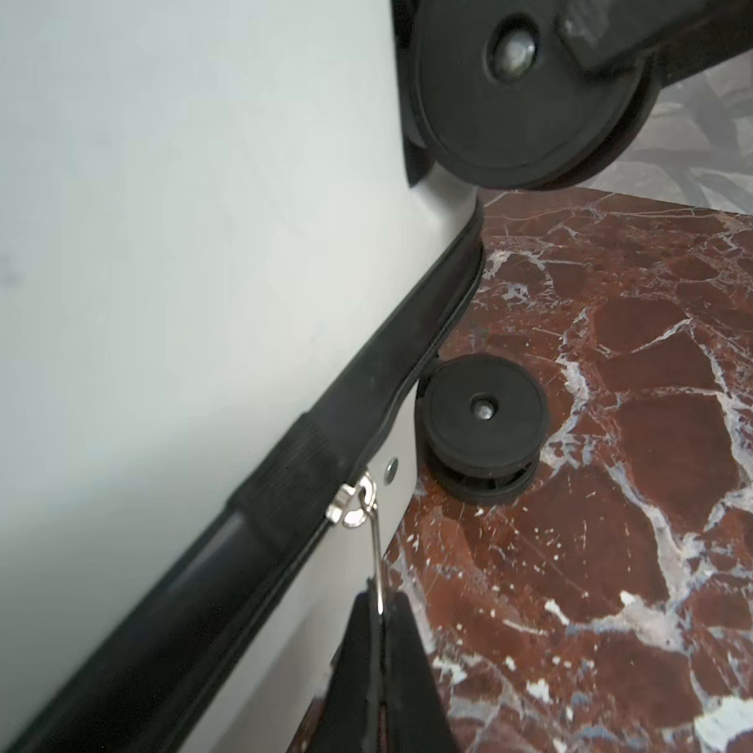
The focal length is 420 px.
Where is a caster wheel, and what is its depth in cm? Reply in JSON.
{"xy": [482, 411], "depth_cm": 19.9}
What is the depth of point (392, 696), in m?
0.065
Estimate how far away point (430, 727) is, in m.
0.059
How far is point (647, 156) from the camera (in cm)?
48.1
